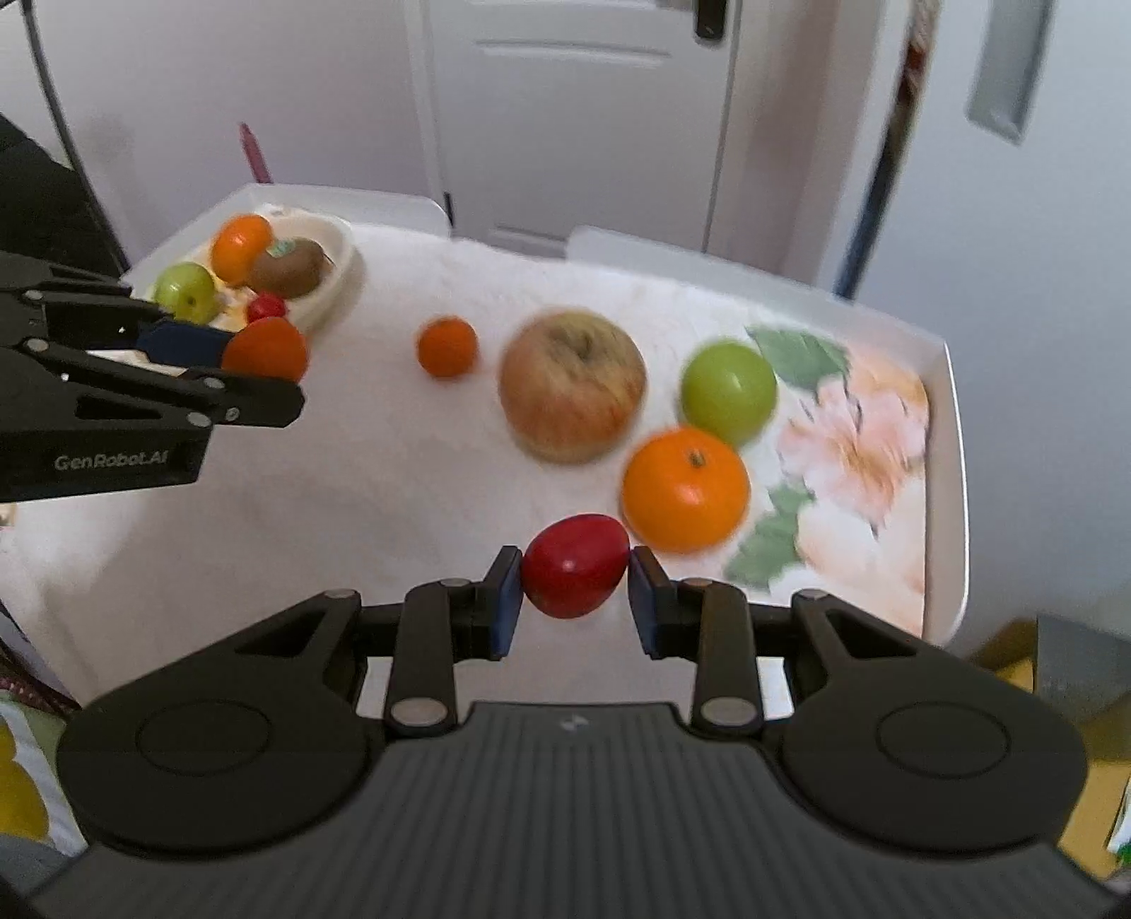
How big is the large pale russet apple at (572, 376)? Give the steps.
True size ≈ 7.2 cm
Endpoints: (572, 310), (572, 463)
Apparent size = 463 - 310 = 153 px
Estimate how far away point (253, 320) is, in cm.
30.4
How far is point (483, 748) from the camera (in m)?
0.05
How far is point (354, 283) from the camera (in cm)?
36.6
